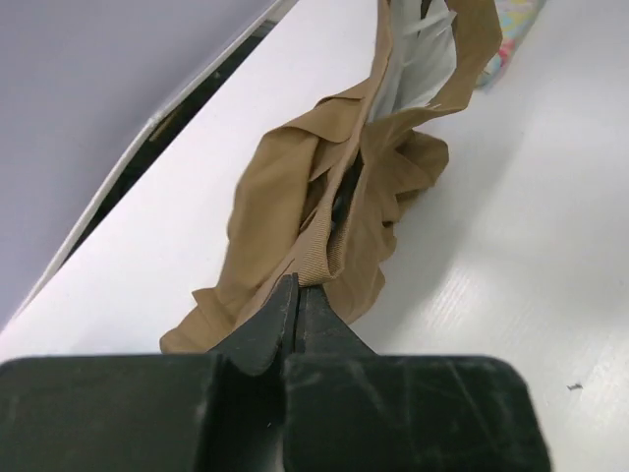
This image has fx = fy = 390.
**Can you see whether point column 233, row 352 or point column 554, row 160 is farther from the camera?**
point column 554, row 160

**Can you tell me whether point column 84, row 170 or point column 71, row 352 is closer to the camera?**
point column 71, row 352

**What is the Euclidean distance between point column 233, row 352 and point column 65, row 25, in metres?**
0.602 m

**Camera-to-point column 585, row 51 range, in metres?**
0.498 m

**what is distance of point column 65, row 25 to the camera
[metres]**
0.494 m

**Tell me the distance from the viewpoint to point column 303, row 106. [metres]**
0.584 m

